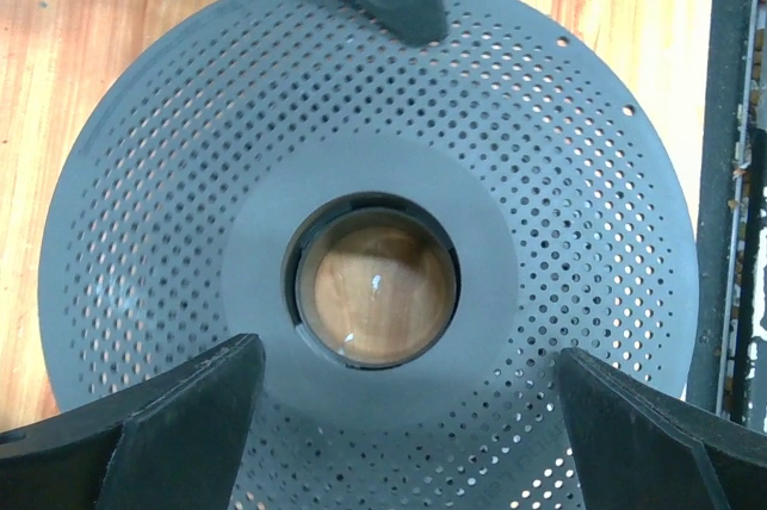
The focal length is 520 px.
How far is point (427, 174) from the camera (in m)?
0.16
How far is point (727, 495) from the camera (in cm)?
7.0
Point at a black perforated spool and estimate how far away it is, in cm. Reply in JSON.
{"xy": [277, 81], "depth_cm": 15.8}
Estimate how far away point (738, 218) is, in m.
0.23
